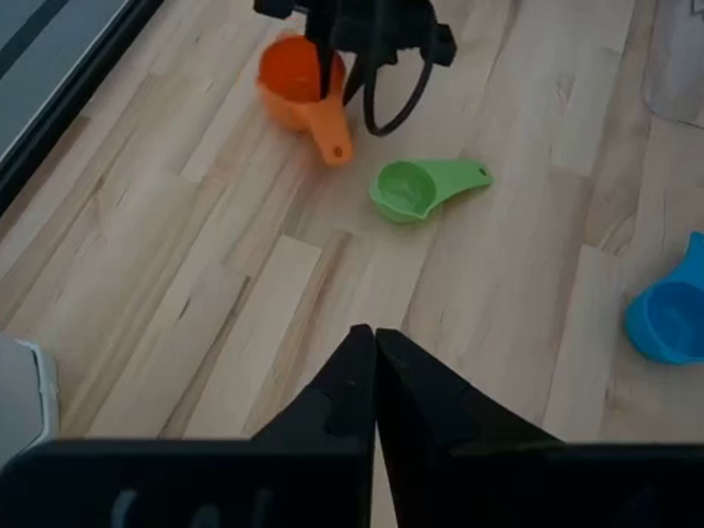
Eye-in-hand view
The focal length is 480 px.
**Question:** When pixel columns are numbered from the left, which object has the smaller column index, the light blue cup at 678,327 or the green measuring cup at 414,184?
(1) the light blue cup
(2) the green measuring cup
**Answer:** (2)

**Question:** In the unaltered camera image, is the light blue cup at 678,327 to the left or right of the gripper?
(1) left
(2) right
**Answer:** (2)

**Question:** If the green measuring cup at 414,184 and the orange cup at 291,78 traded places in a tray, with the orange cup at 291,78 moving to where the green measuring cup at 414,184 is, which way in the image would the orange cup at 291,78 move, right or left?
(1) left
(2) right
**Answer:** (2)

